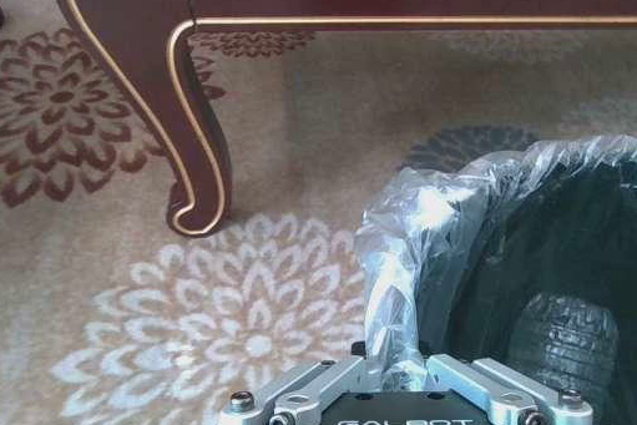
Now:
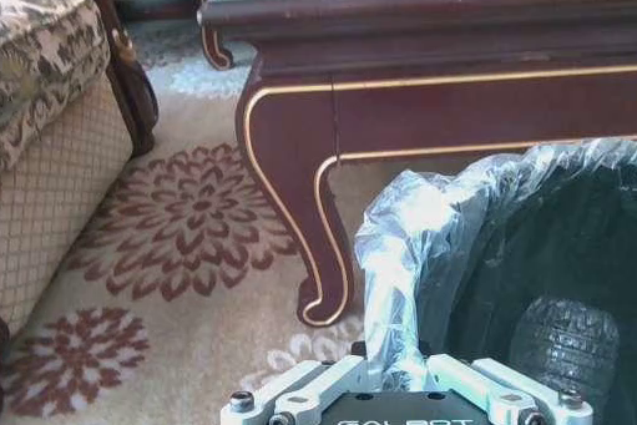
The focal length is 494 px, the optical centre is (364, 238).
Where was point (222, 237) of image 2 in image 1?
[85, 134]
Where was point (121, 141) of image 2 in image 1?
out of view
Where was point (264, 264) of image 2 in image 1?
[135, 166]
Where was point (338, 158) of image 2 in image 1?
[195, 23]
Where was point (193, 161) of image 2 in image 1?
[54, 44]
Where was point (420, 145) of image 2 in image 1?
[298, 11]
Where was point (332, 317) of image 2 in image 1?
[209, 225]
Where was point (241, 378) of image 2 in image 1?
[96, 294]
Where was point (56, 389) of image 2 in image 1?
out of view
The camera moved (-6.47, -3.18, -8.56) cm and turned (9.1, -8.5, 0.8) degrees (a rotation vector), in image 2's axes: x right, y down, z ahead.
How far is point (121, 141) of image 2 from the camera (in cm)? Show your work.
Same point in image 1: out of view, so can't triangulate
Depth by eye ≈ 118.2 cm
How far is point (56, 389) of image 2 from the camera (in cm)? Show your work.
Same point in image 1: out of view, so can't triangulate
Depth by eye ≈ 75.2 cm
